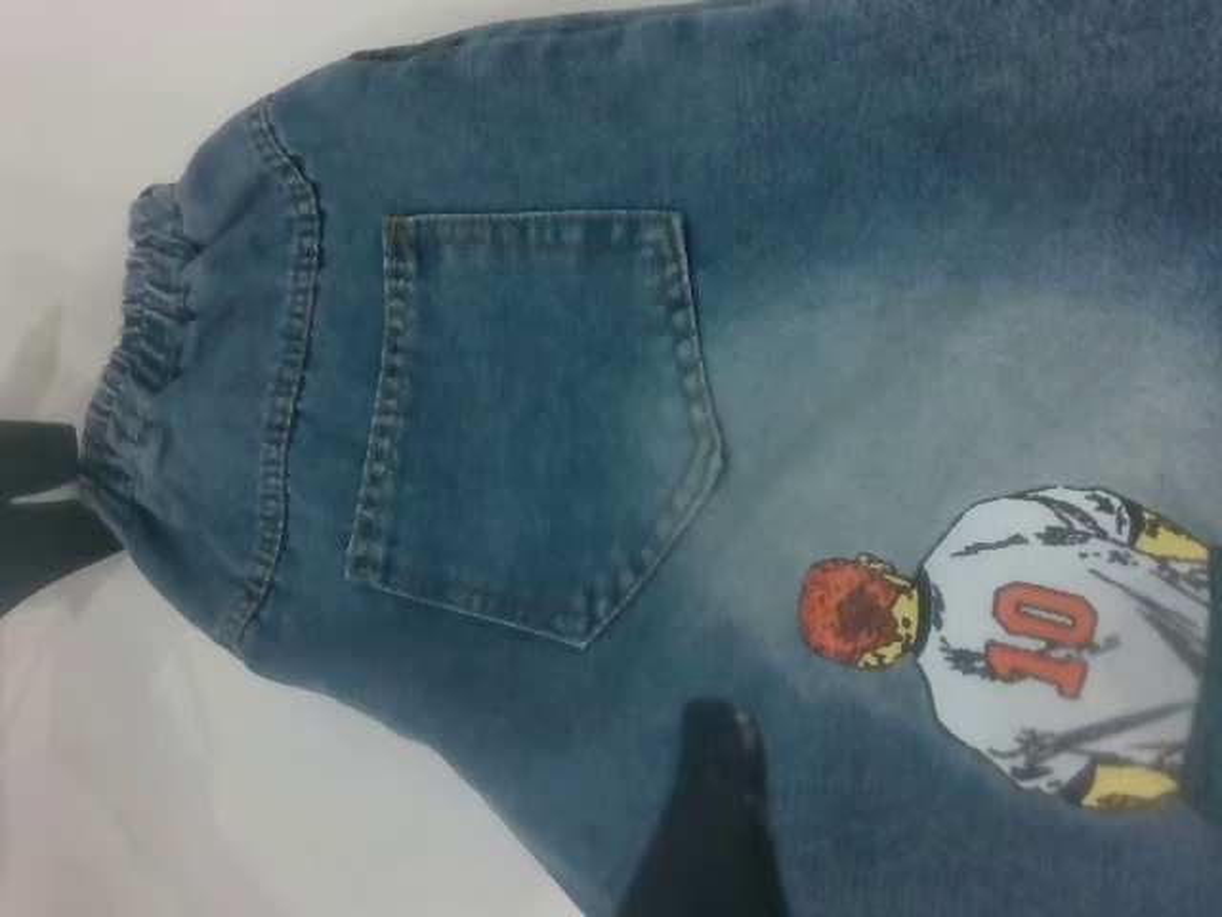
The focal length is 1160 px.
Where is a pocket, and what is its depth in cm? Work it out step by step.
Location: (545, 457)
Opposite edges: (521, 627), (567, 213)
Span in pixels = sqrt((567 - 521)**2 + (627 - 213)**2) = 417 px
True span ~ 12.2 cm
Distance = focal length * true span / span in pixels = 1160 * 12.2 / 417 = 33.9 cm
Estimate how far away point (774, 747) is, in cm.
28.5
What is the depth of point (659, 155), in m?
0.322
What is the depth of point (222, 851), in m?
0.435
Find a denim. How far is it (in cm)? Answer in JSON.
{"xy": [545, 333], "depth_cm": 34.7}
